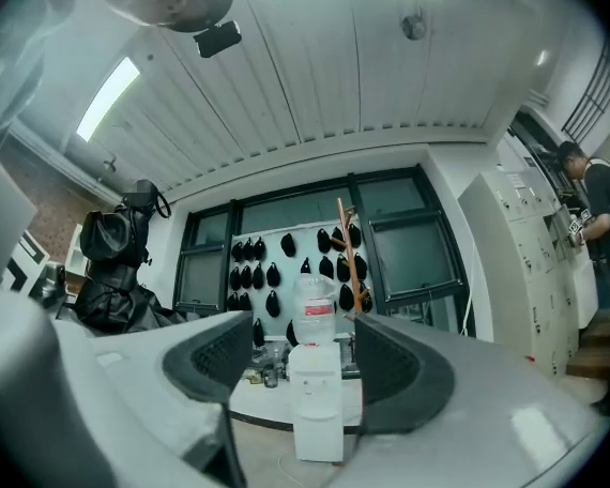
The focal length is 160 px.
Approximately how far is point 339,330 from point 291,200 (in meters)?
1.621

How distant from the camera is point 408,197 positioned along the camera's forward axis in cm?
174.2

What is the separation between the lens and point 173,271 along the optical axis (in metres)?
1.969

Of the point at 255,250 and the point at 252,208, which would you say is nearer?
the point at 255,250

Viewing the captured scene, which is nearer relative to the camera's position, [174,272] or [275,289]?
[275,289]

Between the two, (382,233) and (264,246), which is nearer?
(382,233)

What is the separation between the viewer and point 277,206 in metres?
2.122

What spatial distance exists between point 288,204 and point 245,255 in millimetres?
845

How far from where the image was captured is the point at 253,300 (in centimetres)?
170.5

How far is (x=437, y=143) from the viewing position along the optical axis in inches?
56.75

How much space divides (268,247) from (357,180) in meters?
1.378

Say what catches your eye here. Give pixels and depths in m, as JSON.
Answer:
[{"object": "coat rack", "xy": [348, 255], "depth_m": 0.817}]

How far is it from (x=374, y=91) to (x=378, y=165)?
82.9 centimetres

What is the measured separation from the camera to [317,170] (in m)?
1.800

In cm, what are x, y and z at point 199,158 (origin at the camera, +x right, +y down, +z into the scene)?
(-136.5, -109.3, 170.4)

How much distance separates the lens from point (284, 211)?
2.065m

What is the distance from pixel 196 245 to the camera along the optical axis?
2069 millimetres

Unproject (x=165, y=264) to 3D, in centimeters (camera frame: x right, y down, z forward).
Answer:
(-196.8, 32.2, 185.3)
